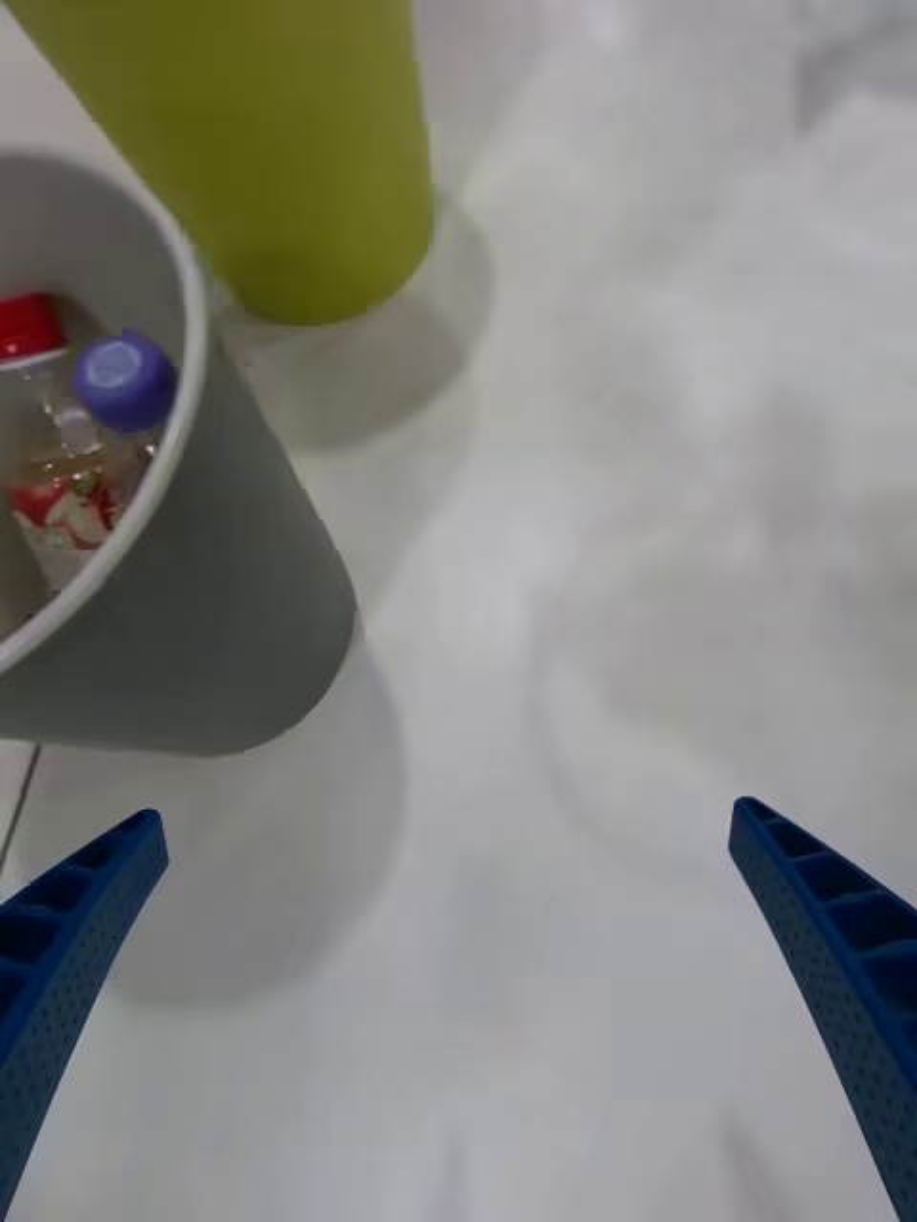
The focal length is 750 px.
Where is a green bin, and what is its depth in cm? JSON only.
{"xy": [268, 134], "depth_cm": 35.6}
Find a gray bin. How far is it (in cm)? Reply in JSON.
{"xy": [213, 613], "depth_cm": 26.0}
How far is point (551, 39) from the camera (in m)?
0.540
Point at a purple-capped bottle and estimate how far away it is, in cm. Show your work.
Position in the image: (128, 379)
Endpoints: (92, 414), (163, 353)
Apparent size = √((163 - 92)² + (414 - 353)²) = 94 px
Actual size ≈ 3.1 cm
Depth = focal length × actual size / apparent size = 750 × 3.1 / 94 = 24.7 cm
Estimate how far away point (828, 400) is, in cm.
41.7
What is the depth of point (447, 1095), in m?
0.342
